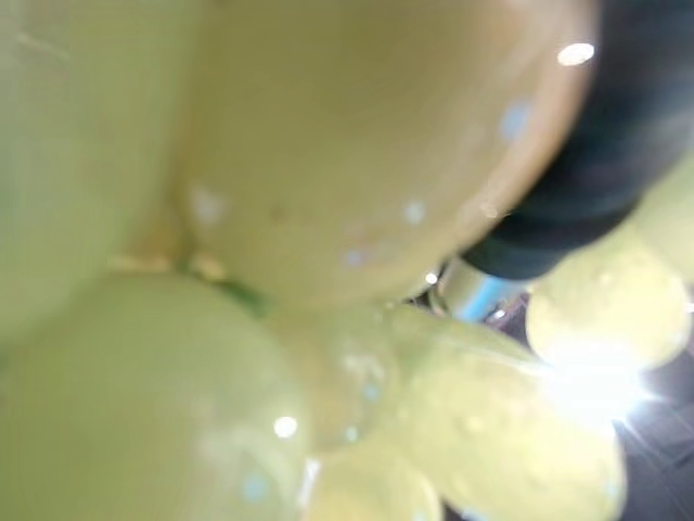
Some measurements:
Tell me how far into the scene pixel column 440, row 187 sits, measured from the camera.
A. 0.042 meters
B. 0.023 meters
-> A.
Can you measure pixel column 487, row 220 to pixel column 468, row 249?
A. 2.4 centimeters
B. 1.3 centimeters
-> B.
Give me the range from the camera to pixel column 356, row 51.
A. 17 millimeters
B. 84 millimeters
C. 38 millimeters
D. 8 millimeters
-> C.
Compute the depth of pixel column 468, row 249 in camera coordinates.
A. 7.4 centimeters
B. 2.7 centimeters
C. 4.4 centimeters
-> A.
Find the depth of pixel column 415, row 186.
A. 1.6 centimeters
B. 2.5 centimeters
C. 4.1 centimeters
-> C.
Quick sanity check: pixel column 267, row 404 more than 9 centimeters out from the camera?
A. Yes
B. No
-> B.
